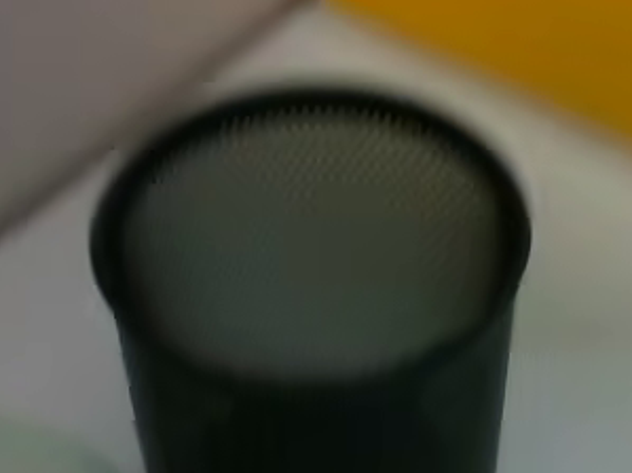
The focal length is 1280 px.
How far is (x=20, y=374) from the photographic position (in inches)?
13.62

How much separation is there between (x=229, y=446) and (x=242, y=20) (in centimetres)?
23.5

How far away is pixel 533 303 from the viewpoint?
0.357 metres

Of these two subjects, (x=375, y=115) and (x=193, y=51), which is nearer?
(x=375, y=115)

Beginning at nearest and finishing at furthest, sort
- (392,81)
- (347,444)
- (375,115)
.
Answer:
(347,444) → (375,115) → (392,81)

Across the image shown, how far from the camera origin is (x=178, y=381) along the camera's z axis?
0.745 feet

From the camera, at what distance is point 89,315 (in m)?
0.359

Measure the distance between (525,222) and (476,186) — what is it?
24 mm

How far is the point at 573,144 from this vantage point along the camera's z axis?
0.401 m

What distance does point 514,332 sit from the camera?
349 millimetres

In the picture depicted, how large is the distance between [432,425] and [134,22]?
20.8 cm

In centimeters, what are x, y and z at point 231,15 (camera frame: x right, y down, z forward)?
(-2.8, -7.4, 43.5)

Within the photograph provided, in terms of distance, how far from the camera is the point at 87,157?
0.406 m

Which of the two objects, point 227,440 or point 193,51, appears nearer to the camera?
point 227,440

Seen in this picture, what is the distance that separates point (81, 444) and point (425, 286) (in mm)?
106

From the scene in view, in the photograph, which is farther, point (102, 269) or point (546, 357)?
point (546, 357)

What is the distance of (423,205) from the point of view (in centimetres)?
27.1

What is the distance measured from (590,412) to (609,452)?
0.50 inches

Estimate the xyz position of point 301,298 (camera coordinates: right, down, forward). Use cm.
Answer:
(-0.3, 1.4, 28.1)

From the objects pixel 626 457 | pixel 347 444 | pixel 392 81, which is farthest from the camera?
pixel 392 81

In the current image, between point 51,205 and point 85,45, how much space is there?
4.9 centimetres

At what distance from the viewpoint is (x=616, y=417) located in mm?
329

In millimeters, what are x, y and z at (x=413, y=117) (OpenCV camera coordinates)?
(20, -25, 263)
